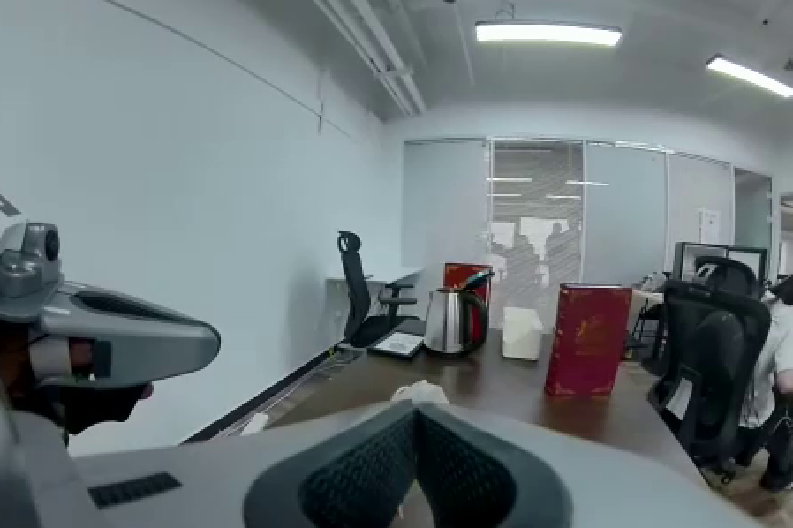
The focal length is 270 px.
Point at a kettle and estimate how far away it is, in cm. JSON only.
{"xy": [451, 309], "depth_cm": 79.6}
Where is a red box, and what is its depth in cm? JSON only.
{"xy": [592, 316], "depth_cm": 54.2}
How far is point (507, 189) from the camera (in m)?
2.960
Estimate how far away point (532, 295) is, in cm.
303.9
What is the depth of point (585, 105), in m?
2.572
